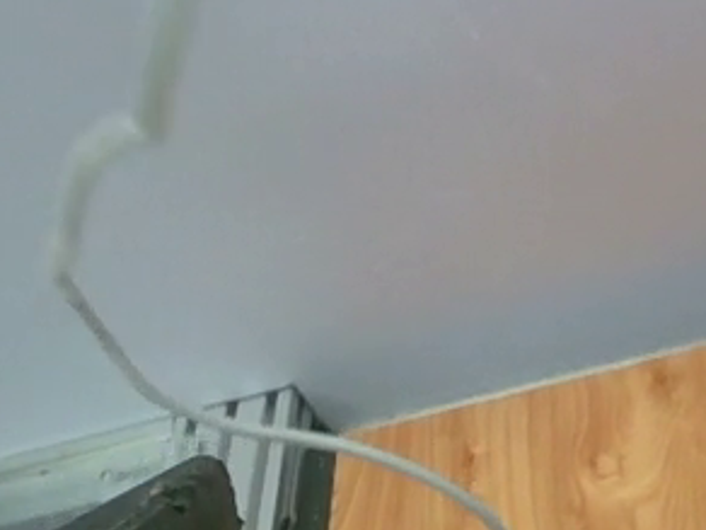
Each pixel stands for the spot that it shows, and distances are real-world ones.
Q: I want to know how far the spot at [482, 85] is from the spot at [230, 463]. Reply in plain English.
A: roughly 30.0 cm
Q: I want to know how far the spot at [378, 102] is from the spot at [535, 105]. Reply in plain English.
A: roughly 7.9 cm
Q: I want to know how far the spot at [651, 168] is from the spot at [272, 487]. Reply in plain English.
A: roughly 29.8 cm
